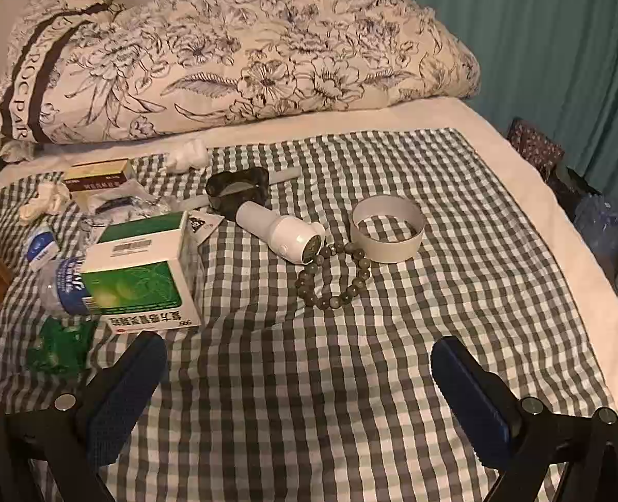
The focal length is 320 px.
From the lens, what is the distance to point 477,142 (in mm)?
503

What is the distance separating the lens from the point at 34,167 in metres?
0.500

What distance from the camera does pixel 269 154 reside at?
0.473 m

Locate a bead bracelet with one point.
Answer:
(337, 278)

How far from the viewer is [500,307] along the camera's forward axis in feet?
0.936

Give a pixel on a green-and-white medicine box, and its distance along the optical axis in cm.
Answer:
(145,278), 22.5 cm

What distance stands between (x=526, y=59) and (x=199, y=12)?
1.607 meters

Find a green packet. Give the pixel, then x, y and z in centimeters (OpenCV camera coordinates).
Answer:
(58, 346), at (-24.1, 9.5, 22.8)

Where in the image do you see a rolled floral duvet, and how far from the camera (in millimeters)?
[222, 56], 477 millimeters

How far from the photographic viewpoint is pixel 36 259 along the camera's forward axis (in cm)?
30.4

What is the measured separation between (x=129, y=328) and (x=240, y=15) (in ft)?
2.232

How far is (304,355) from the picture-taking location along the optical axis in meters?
0.261

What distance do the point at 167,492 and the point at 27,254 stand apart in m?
0.355

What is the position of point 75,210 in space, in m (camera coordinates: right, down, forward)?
(-0.358, -0.060, 0.390)

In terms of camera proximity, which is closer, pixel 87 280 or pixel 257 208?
pixel 87 280

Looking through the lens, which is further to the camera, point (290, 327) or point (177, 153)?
point (177, 153)

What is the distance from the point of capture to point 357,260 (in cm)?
33.0

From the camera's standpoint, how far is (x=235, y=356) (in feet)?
0.843

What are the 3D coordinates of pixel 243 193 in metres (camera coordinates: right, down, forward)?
(-0.074, -0.066, 0.355)

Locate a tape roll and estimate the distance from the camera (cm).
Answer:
(385, 226), 36.8 cm

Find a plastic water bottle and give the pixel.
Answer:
(63,289)

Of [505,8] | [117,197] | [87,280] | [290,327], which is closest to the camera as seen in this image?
[87,280]

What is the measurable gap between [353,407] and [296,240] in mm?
164
